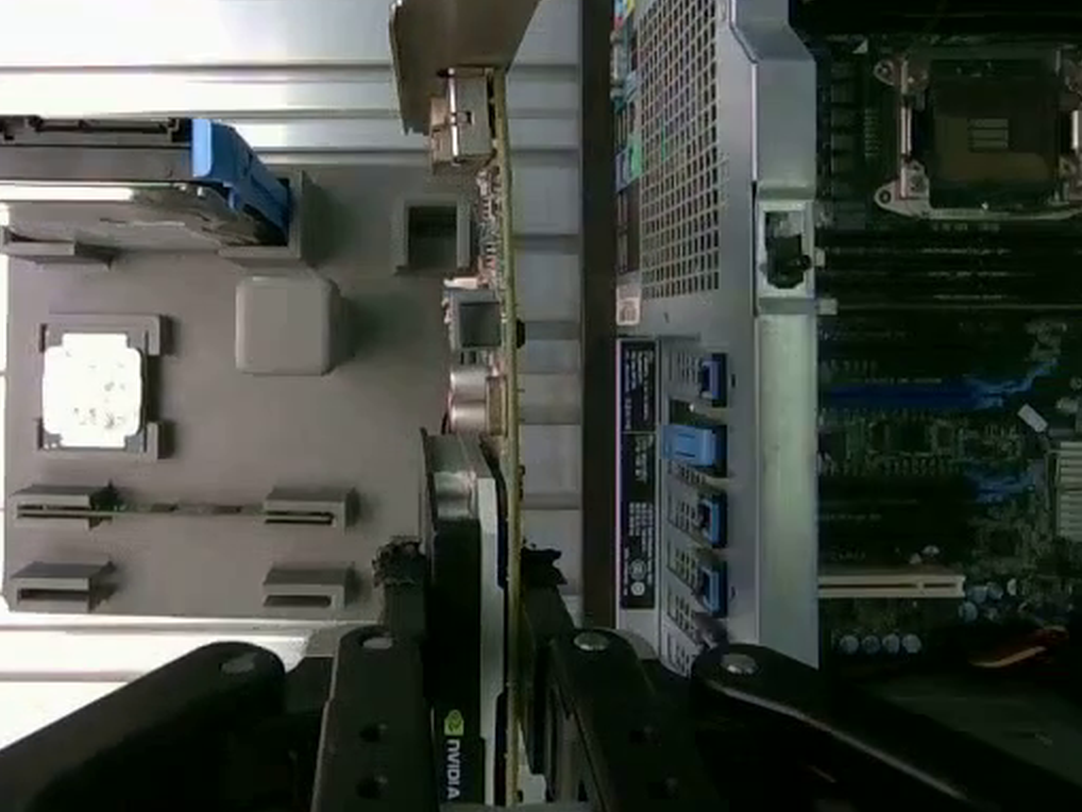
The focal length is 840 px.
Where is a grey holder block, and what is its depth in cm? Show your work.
Pixel: (47, 587)
Endpoints: (7, 587), (109, 587)
Apparent size = 109 - 7 = 102 px
Real size: about 4.2 cm
Distance = focal length * real size / apparent size = 840 * 4.2 / 102 = 34.6 cm
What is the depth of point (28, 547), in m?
0.382
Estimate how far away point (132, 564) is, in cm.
38.2
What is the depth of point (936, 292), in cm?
36.6
